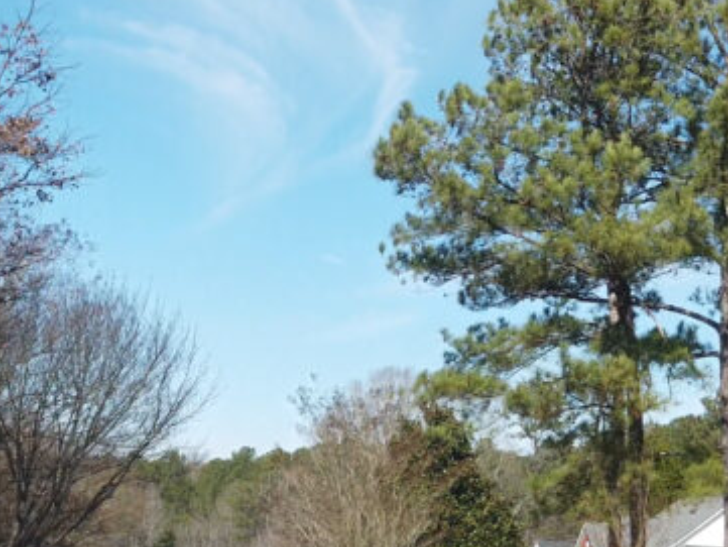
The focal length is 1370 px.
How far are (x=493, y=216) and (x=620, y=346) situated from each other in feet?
11.1

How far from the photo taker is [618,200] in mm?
24868

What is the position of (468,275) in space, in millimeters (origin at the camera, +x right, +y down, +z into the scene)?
(2061, 36, 26719)

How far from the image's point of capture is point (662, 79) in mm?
25225

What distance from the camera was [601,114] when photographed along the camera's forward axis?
2583cm

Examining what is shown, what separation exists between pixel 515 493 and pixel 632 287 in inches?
1093

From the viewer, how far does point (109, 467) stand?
28.2m

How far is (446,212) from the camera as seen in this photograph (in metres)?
26.0

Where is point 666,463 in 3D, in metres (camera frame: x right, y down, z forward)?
(5.94, 3.71, 26.71)

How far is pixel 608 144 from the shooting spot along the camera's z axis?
81.1 ft

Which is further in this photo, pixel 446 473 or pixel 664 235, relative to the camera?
pixel 446 473

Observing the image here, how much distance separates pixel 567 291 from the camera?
85.3 ft

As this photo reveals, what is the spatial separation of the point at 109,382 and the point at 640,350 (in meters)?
10.2

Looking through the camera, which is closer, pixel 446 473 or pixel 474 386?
pixel 474 386

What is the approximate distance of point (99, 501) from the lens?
26941mm

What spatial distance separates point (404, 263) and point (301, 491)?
13.4 m

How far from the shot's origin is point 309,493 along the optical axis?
123ft

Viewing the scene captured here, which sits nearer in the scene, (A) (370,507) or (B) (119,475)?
(B) (119,475)

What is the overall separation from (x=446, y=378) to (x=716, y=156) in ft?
21.6

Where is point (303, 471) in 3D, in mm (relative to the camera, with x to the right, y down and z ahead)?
(-1741, 5773, 40355)

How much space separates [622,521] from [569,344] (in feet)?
11.6
